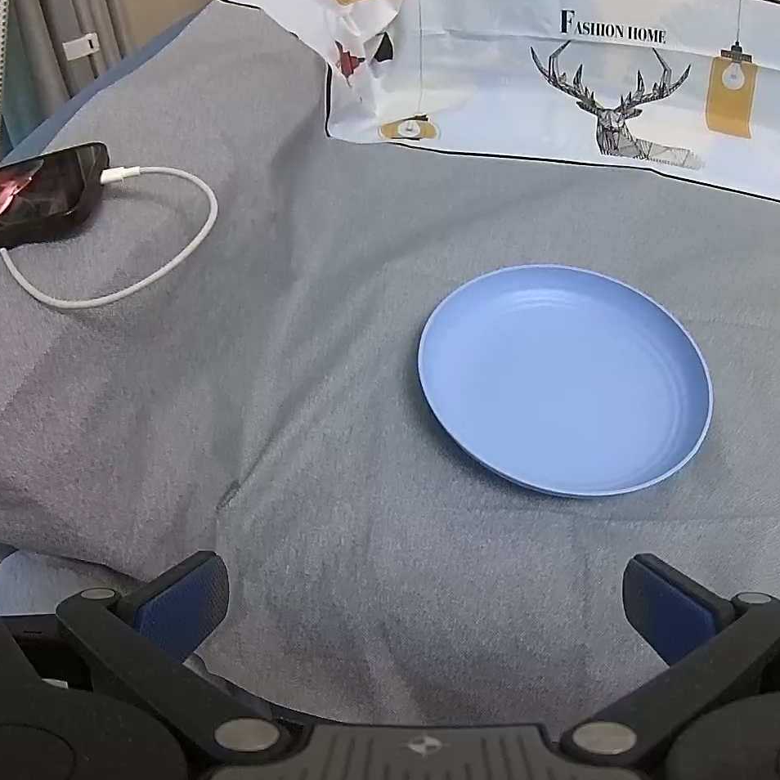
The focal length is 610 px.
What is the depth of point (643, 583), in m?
0.126
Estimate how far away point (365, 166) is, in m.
0.556
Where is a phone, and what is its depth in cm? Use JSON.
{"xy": [40, 199], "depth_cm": 26.2}
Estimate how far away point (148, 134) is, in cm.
33.1
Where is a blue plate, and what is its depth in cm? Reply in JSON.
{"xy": [558, 376], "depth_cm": 40.4}
